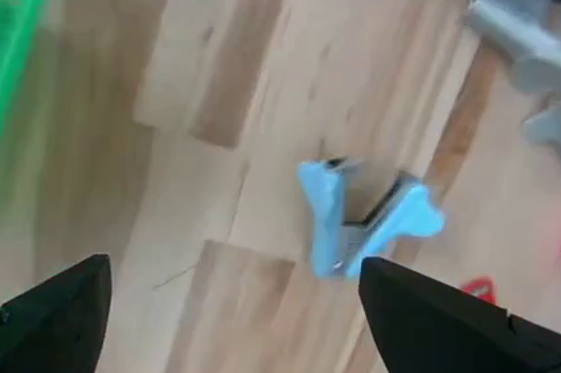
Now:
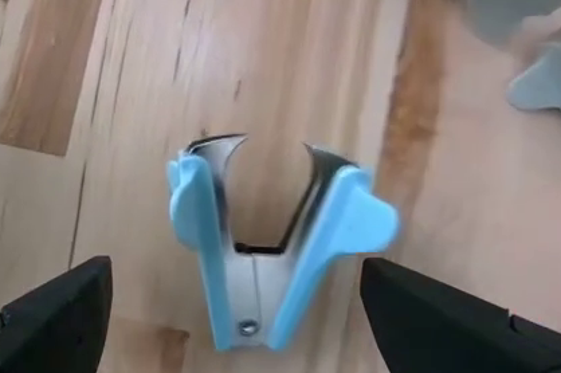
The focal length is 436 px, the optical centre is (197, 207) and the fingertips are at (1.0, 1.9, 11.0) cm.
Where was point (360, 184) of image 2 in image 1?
[424, 199]
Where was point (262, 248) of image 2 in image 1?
[352, 222]
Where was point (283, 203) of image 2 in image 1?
[365, 190]
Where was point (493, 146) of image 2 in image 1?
[504, 162]
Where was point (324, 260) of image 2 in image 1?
[390, 236]
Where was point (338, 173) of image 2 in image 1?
[411, 189]
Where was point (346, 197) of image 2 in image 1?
[414, 204]
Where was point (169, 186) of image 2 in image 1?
[301, 176]
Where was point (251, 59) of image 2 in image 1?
[360, 96]
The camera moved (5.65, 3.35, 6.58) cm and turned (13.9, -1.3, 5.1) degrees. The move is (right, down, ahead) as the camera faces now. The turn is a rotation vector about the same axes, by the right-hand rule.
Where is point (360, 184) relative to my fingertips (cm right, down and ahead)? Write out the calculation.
Match in image 1: (424, 199)
Lens distortion: small
Without the rotation = (424, 199) rotated by (-13.9, 1.3, -5.1) degrees = (445, 285)
Parallax in y = 285 − 184 = 101 px
Pixels from centre = 285 − 207 = 78 px
Depth = (focal length × move down − pixels from centre × move ahead) ÷ parallax = (436 × 3.35 − 78 × 6.58) ÷ 101 = (1460.6 − 513.24) ÷ 101 = 947.36 ÷ 101 = 9.4 cm
Right of the camera = (x − centre x) × depth ÷ focal length = (360 − 197) × 9.4 ÷ 436 = 3.5 cm
Down from the camera = (y − centre y) × depth ÷ focal length = (184 − 207) × 9.4 ÷ 436 = -0.5 cm
Offset = (right, down, depth) − fingertips = (3.5, -0.5, 9.4) − (1.0, 1.9, 11.0) = (2.5, -2.4, -1.6) cm
If I closed now, would that point be between the fingertips? no
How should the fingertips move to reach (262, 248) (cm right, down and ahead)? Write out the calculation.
Match in image 1: (352, 222)
Lens distortion: small
Without the rotation = (352, 222) rotated by (-13.9, 1.3, -5.1) degrees = (375, 316)
Parallax in x = 375 − 262 = 113 px
Pixels from centre = 375 − 197 = 178 px
Depth = (focal length × move right − pixels from centre × move ahead) ÷ parallax = (436 × 5.65 − 178 × 6.58) ÷ 113 = (2463.4 − 1171.24) ÷ 113 = 1292.16 ÷ 113 = 11.4 cm
Right of the camera = (x − centre x) × depth ÷ focal length = (262 − 197) × 11.4 ÷ 436 = 1.7 cm
Down from the camera = (y − centre y) × depth ÷ focal length = (248 − 207) × 11.4 ÷ 436 = 1.1 cm
Offset = (right, down, depth) − fingertips = (1.7, 1.1, 11.4) − (1.0, 1.9, 11.0) = (0.7, -0.8, 0.4) cm
If I closed now, would that point be between the fingertips? maybe
